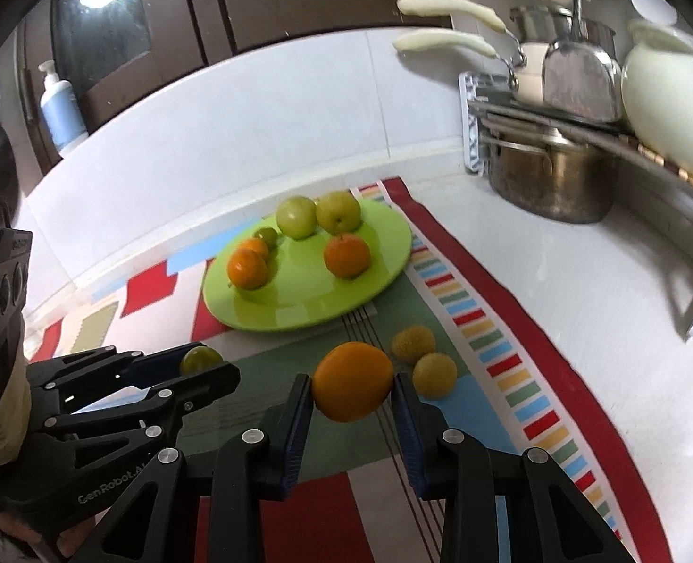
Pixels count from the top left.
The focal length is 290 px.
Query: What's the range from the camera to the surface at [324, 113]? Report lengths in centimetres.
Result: 34.6
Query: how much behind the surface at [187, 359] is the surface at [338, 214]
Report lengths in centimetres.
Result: 16.0
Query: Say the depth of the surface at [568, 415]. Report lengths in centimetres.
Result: 12.7
